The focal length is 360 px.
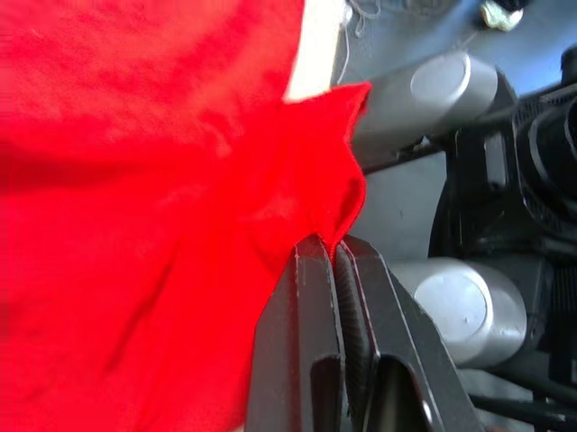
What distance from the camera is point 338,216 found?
0.086 meters

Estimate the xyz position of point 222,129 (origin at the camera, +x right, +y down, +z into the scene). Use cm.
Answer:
(-2.4, -3.2, 13.1)

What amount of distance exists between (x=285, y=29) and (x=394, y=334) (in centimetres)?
15.6

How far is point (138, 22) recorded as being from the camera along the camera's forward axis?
14.0cm

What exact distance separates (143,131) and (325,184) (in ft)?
0.223

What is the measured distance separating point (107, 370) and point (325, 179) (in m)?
0.083

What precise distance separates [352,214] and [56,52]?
0.119 metres

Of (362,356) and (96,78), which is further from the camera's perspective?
(96,78)

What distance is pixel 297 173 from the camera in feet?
0.356

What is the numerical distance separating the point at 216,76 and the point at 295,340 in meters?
0.114

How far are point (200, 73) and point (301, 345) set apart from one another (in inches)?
4.59

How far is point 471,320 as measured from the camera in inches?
11.31

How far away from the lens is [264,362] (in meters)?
0.061

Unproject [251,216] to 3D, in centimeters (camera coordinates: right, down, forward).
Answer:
(-1.2, 0.0, 11.2)

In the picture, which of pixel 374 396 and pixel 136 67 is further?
pixel 136 67

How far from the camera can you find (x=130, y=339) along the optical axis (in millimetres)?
105

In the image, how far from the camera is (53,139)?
113 mm

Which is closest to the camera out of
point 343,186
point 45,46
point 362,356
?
point 362,356

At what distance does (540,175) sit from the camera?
0.890ft

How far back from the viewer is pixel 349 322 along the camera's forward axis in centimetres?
6.9

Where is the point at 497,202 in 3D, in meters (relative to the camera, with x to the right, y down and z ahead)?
(0.182, -0.011, 0.307)

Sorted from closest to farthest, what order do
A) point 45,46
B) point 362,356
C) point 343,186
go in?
point 362,356
point 343,186
point 45,46

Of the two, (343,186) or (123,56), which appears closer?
(343,186)
